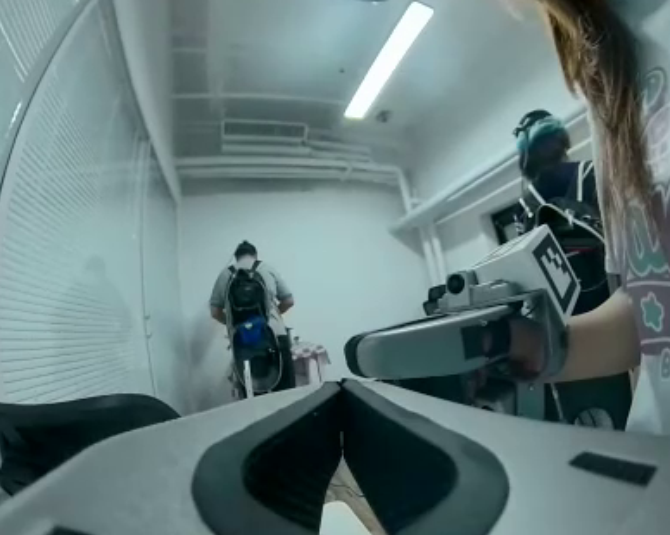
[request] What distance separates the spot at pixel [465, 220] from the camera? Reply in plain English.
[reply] The spot at pixel [465, 220] lies at roughly 2.99 m from the camera.
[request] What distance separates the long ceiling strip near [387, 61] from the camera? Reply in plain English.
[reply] The long ceiling strip near [387, 61] lies at roughly 1.71 m from the camera.
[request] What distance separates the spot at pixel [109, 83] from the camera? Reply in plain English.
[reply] The spot at pixel [109, 83] lies at roughly 0.79 m from the camera.
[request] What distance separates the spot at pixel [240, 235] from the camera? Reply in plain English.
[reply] The spot at pixel [240, 235] lies at roughly 2.77 m from the camera.
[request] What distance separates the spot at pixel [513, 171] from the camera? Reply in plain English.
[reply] The spot at pixel [513, 171] lies at roughly 2.22 m from the camera.
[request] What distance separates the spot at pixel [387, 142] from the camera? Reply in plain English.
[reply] The spot at pixel [387, 142] lies at roughly 3.36 m from the camera.
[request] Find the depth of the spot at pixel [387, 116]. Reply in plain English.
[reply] From the viewpoint of this photo, the spot at pixel [387, 116] is 2.53 m away.
